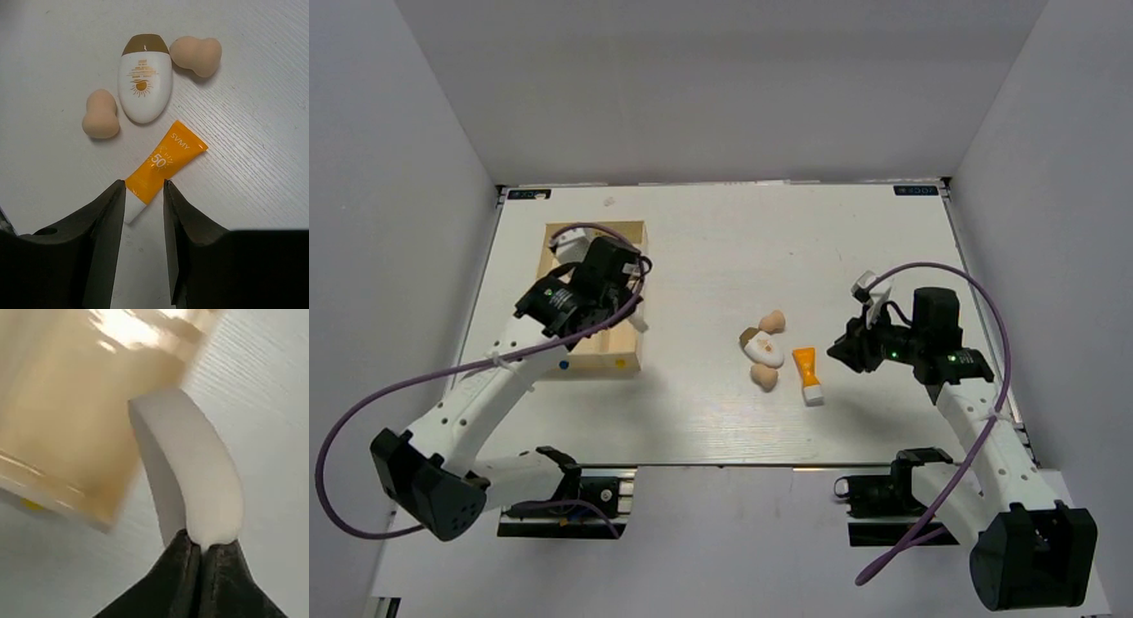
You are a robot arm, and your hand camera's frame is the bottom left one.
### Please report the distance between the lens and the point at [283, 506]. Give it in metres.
0.375 m

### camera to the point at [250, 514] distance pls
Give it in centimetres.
37.0 cm

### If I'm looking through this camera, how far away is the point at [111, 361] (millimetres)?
340 mm

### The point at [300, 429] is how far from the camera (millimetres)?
370 mm

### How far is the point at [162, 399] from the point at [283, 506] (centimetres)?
23.8 cm

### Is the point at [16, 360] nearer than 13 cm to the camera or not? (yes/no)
No

